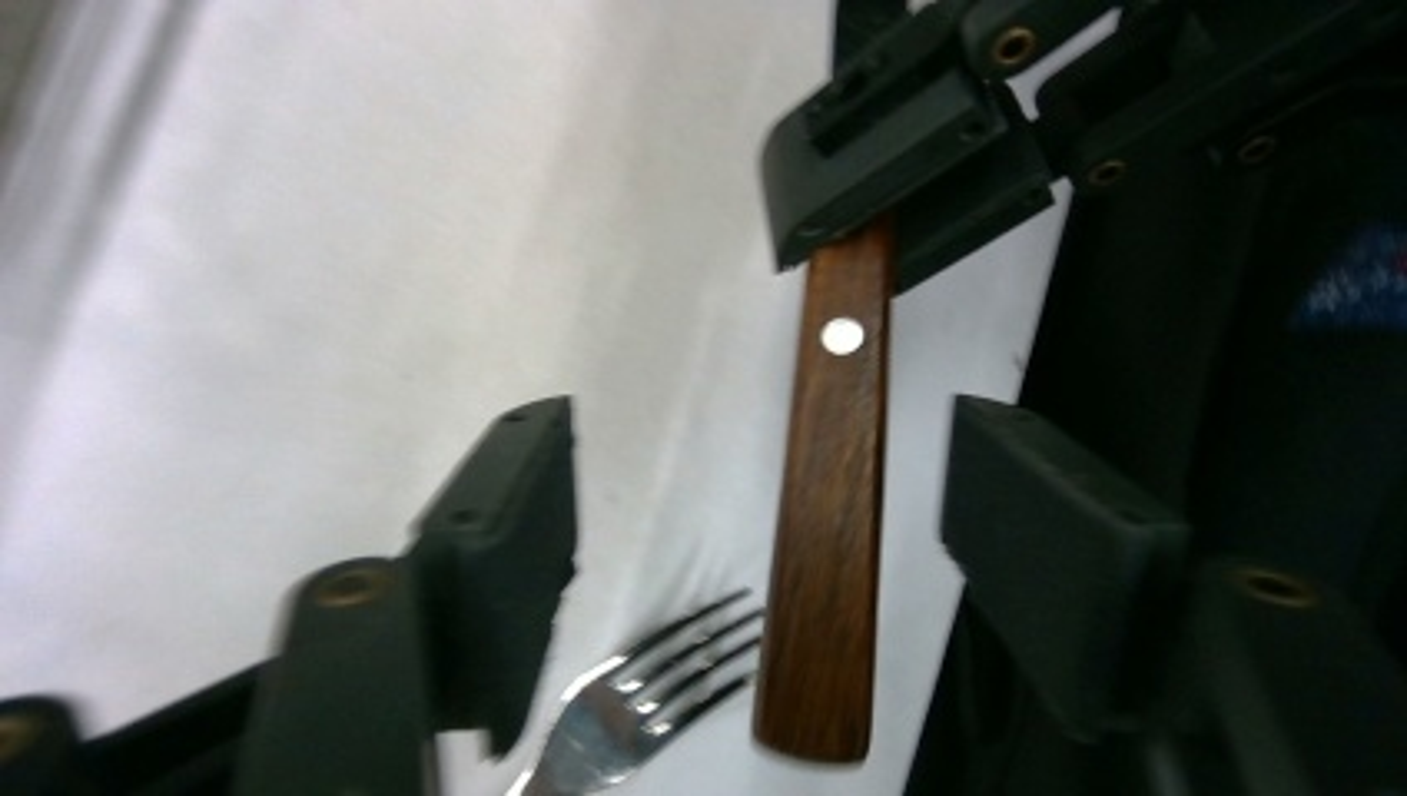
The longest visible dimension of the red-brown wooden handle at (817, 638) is 77 mm.
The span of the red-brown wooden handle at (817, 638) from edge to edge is 14 mm.
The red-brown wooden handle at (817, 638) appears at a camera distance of 101 mm.
